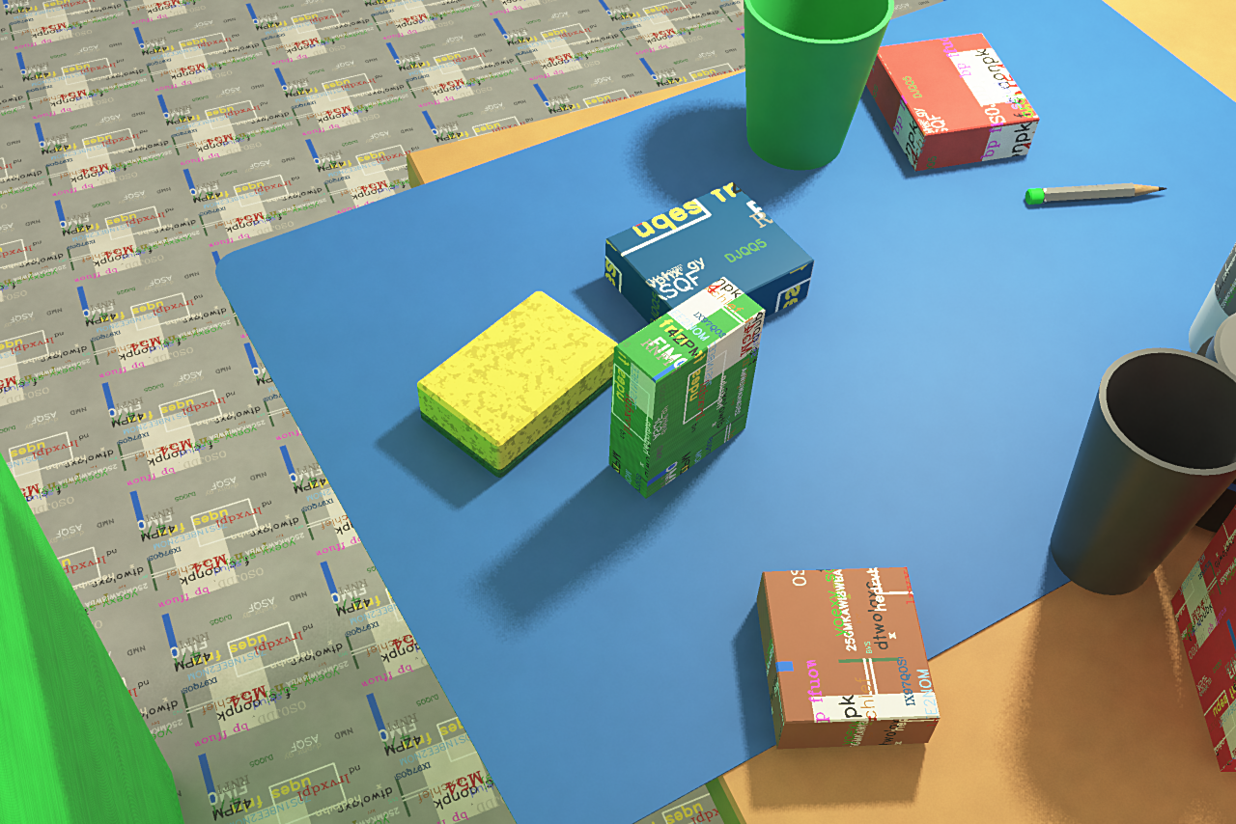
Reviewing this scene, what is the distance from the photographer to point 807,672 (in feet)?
1.970

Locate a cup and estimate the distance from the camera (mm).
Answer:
(1137, 489), 588 mm

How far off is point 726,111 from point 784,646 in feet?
1.323

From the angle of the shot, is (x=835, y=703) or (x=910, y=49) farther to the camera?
(x=910, y=49)

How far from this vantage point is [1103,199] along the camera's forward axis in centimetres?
83.6

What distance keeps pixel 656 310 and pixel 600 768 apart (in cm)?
26.0

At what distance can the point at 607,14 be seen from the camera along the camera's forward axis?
82.09 inches

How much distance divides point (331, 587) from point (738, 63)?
102.7 cm

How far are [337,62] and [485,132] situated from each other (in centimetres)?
26.8

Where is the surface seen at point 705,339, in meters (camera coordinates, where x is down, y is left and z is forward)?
(-0.034, -0.040, 0.633)

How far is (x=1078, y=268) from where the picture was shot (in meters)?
0.801

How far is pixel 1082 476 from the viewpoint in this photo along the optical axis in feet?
2.031

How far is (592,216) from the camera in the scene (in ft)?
2.674

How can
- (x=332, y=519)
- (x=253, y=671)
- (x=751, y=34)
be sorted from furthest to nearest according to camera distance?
(x=332, y=519) → (x=253, y=671) → (x=751, y=34)

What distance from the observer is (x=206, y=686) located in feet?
4.488

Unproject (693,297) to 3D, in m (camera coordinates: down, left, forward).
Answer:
(-0.054, -0.036, 0.649)

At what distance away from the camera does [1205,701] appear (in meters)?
0.623

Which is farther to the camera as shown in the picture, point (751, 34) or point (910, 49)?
point (910, 49)
